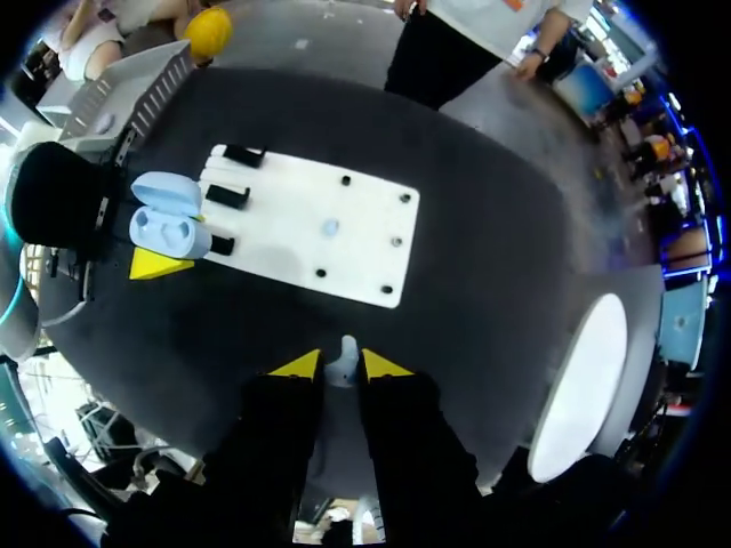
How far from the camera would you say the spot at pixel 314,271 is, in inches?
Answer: It's about 11 in away.
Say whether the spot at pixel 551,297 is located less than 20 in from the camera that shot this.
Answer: yep
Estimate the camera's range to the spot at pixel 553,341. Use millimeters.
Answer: Depth: 317 mm.
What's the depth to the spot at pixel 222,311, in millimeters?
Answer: Estimated at 263 mm.
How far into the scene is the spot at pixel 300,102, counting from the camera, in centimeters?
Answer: Its depth is about 30 cm.
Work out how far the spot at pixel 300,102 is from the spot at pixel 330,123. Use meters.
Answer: Approximately 0.07 m.
